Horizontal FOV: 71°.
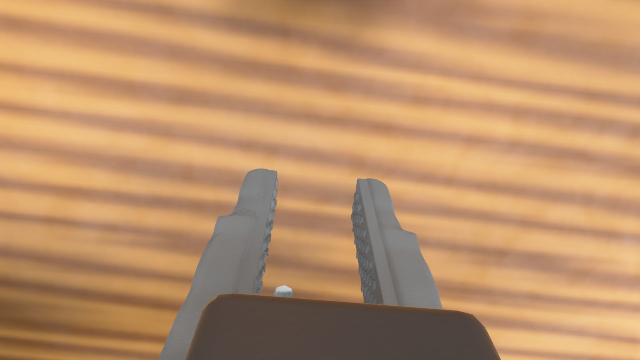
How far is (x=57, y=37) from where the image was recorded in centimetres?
22.3

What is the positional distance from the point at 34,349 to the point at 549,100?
0.355 metres

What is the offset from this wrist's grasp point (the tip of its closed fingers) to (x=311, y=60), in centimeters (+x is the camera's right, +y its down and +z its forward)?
(-0.3, -6.6, 6.0)

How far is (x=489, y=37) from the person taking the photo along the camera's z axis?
0.736 ft

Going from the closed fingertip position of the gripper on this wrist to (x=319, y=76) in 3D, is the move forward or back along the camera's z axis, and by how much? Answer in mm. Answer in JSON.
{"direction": "forward", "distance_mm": 63}

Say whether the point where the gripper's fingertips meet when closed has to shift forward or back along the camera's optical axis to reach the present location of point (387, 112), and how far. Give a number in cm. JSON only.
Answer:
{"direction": "forward", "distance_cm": 7.1}

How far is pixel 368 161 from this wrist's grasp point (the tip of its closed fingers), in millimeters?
88

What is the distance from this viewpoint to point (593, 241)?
0.272 m

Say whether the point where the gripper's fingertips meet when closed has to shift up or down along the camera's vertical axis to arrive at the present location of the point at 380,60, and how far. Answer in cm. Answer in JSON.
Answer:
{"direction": "up", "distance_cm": 6.6}

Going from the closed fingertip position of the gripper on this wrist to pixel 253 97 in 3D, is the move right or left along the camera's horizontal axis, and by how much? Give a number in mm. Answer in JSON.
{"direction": "left", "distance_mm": 33}

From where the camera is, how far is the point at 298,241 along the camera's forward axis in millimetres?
271

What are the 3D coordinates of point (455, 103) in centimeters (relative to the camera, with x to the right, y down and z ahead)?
(7.1, -4.0, 23.8)

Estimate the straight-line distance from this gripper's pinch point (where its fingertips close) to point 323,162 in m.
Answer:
0.083

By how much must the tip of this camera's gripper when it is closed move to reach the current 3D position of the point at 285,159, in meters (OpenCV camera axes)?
(-0.017, -0.017, 0.081)

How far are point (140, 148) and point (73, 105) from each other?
0.039m

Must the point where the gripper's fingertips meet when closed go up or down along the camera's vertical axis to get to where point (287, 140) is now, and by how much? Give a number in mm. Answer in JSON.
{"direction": "up", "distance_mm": 27}

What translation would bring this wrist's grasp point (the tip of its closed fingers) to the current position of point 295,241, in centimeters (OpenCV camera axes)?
(-1.3, 3.2, 10.2)

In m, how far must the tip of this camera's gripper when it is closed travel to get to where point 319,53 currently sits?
0.090

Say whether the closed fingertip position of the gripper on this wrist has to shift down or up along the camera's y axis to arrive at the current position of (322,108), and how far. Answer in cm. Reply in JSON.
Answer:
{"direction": "up", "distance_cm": 4.3}
